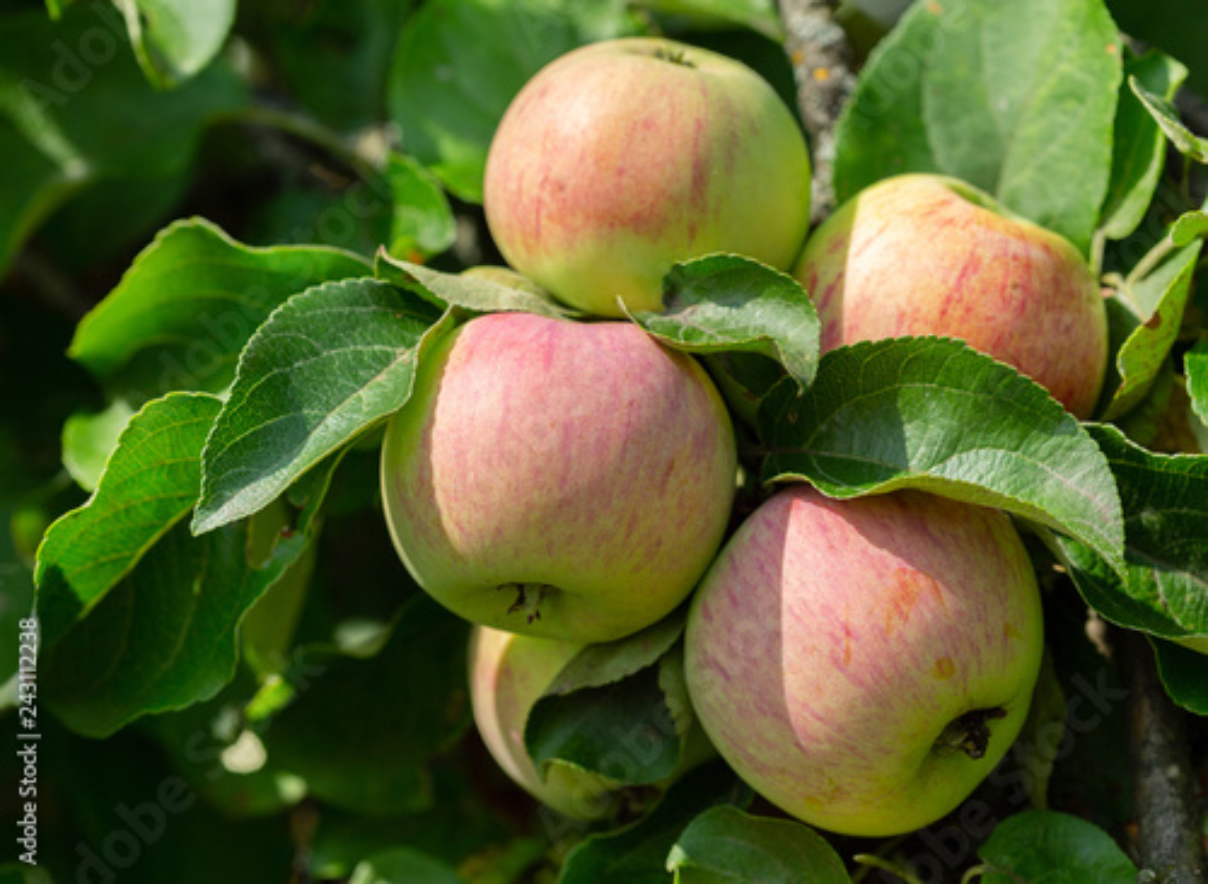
Q1. what depth is the apple at (866,655) at
Tell me briefly.
A1. Approximately 382 millimetres.

Q2. If I'm looking through this camera, how far away is the green leaf at (943,435)? Tell me briefly.
A2. Estimated at 389 millimetres.

Q3. Checking: how far is the apple at (866,655) from the apple calyx at (970,733)? Tell me briefly.
A3. 30 millimetres

Q4. How far away does point (936,385) sit from the point where this was shot? Tell me briefly.
A4. Maybe 391 millimetres.

Q5. How far off is the apple calyx at (970,733) from whoever took this picture? Tell me briefly.
A5. Approximately 393 millimetres.

Q6. How far off is point (527,20) from whoever took this picture? Tell me briefly.
A6. About 504 millimetres.

Q7. In this image, is point (955,320) over 600 millimetres away from the camera?
A7. no

